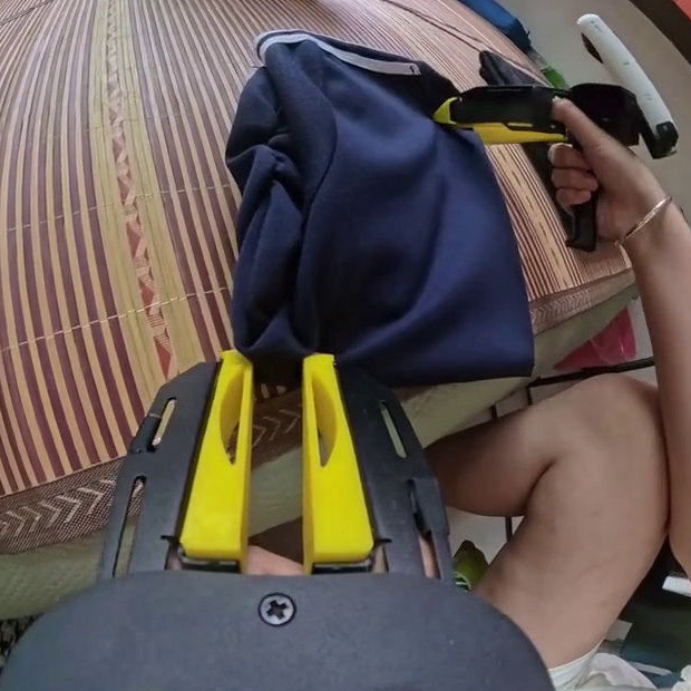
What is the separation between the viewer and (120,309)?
0.144 m

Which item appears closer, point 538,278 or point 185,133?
point 185,133

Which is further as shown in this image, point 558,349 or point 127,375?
point 558,349

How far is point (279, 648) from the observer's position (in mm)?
36

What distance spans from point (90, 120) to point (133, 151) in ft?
0.183

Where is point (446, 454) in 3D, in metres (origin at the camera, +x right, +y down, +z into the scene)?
(0.155, 0.157, 0.444)

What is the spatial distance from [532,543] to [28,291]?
0.502 meters

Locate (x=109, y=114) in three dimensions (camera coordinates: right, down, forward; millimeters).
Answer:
(-166, -185, 156)

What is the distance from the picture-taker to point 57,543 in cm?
10.2

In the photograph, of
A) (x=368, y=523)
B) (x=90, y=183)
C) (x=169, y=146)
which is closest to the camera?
(x=368, y=523)

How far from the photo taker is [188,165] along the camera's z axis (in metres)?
0.179

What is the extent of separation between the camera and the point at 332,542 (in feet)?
0.203

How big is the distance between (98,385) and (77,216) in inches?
4.30

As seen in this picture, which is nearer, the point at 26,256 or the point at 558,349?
the point at 26,256

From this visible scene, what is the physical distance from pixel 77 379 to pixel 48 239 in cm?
9.2

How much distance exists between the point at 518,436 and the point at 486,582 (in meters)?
0.196

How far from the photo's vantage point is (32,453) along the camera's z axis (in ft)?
0.338

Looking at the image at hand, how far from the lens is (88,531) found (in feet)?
0.364

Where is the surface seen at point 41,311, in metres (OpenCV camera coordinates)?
(-0.166, -0.024, 0.120)

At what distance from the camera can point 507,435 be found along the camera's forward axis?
1.200 feet

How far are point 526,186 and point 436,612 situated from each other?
482 mm

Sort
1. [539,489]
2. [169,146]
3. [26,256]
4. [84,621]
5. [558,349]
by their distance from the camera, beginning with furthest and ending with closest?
[558,349], [539,489], [169,146], [26,256], [84,621]

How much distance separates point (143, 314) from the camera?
0.150m
